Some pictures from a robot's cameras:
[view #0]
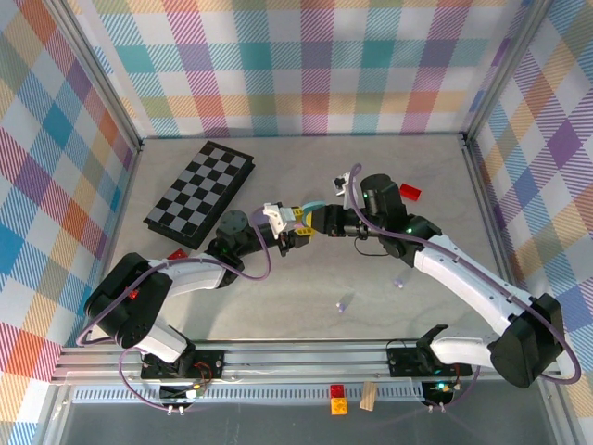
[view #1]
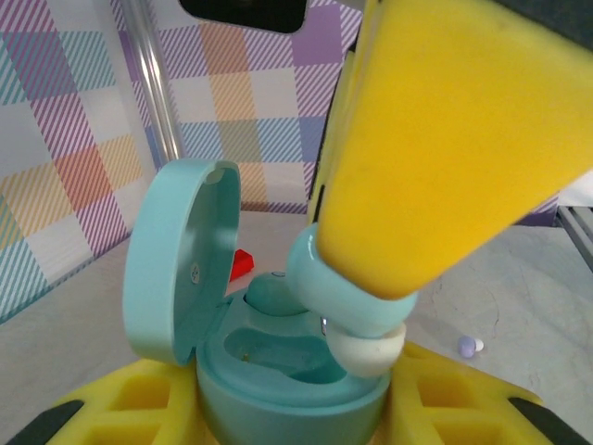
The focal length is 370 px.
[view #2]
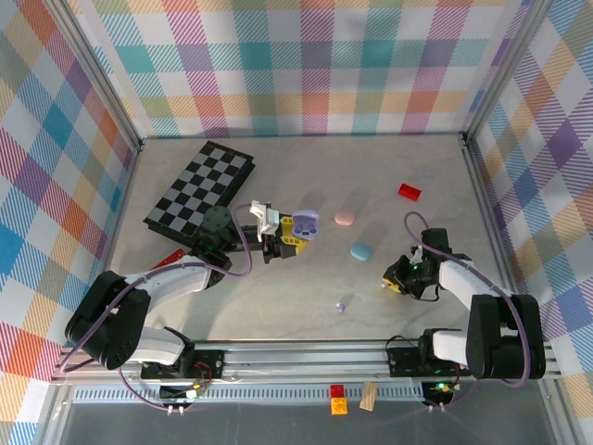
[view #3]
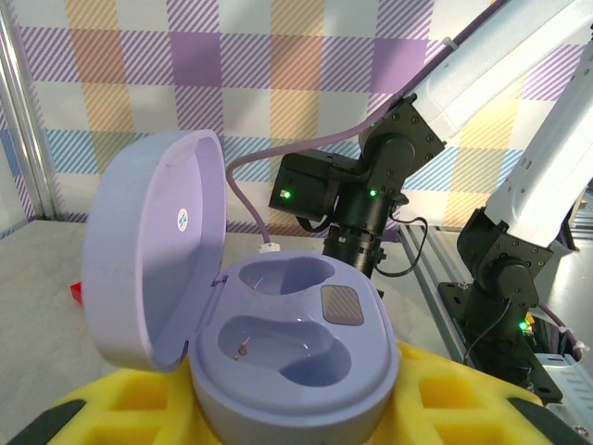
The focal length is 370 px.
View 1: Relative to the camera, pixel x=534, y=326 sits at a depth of 15 inches.
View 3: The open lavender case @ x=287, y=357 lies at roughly 3 inches from the camera.
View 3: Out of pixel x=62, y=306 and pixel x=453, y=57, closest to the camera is pixel x=453, y=57.
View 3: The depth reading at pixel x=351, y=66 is 25 inches.
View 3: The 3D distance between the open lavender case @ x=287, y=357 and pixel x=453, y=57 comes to 13 inches.
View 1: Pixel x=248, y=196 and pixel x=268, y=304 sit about 29 inches from each other.
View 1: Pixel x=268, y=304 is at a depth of 3 inches.
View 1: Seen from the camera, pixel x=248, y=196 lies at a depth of 31 inches.
